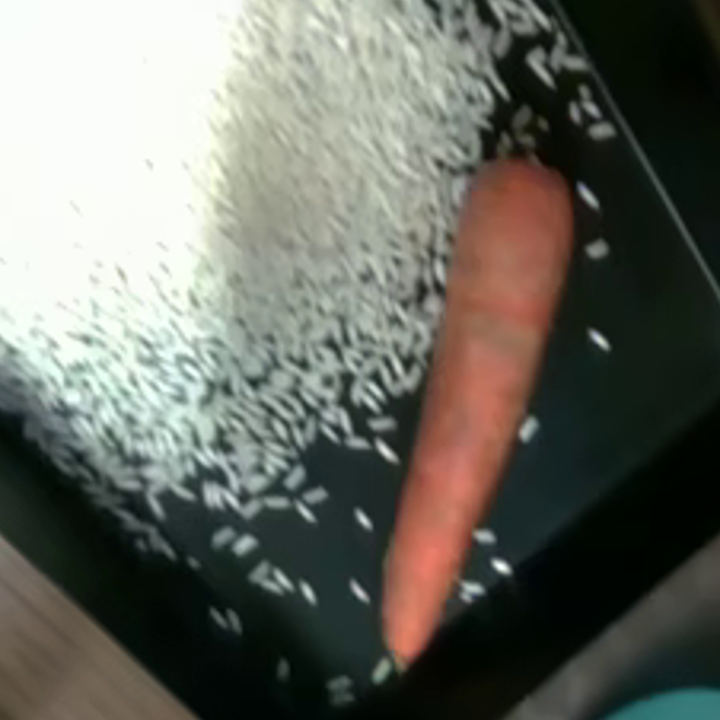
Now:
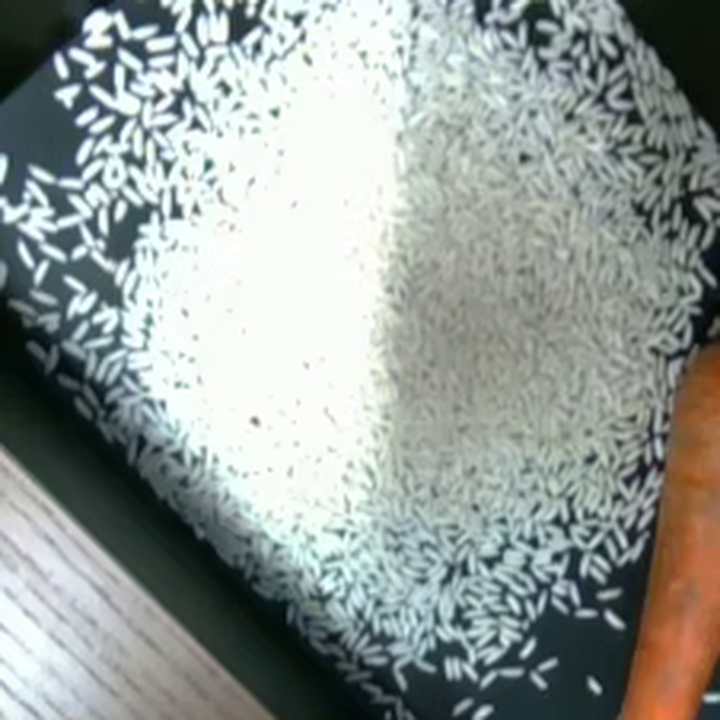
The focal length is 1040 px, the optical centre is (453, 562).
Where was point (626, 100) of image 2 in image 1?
out of view
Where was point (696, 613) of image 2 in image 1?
[469, 445]
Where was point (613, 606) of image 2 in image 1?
[385, 437]
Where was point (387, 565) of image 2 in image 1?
[140, 379]
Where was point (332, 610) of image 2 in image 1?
[78, 426]
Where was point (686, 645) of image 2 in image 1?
[458, 479]
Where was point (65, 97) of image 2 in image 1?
out of view
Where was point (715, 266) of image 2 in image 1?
[507, 76]
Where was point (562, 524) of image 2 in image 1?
[334, 345]
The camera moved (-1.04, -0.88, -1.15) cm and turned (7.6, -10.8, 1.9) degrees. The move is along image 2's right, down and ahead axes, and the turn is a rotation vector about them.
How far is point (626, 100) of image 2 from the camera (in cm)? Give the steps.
Same point in image 1: out of view, so can't triangulate
Depth ≈ 25.9 cm
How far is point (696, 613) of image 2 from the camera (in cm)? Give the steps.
Same point in image 1: (469, 445)
Lens distortion: small
With the camera's turn undone = (469, 445) rotated by (-7.6, 10.8, -1.9) degrees = (666, 579)
Parallax in y = 579 - 613 = -34 px
Pixels from centre = 579 - 562 = 17 px
Depth = (focal length · move down - pixels from centre · move ahead) / parallax = (1040 · (-0.88) - 17 · (-1.15)) / (-34) = (-915.2 - (-19.55)) / (-34) = -895.65 / (-34) = 26.3 cm
